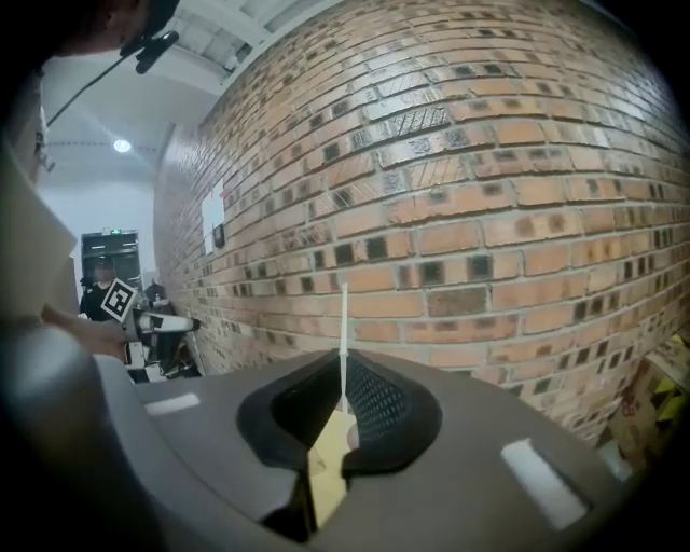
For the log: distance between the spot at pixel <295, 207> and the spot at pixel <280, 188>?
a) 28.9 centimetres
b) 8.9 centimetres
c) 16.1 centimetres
b)

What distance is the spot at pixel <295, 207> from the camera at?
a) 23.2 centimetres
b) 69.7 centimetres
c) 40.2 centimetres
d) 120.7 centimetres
c)

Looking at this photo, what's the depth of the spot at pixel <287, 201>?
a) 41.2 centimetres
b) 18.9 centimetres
a)

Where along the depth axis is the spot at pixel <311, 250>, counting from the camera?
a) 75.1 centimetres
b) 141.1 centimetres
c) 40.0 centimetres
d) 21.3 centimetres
c)

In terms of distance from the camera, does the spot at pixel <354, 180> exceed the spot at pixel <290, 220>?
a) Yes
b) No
b)

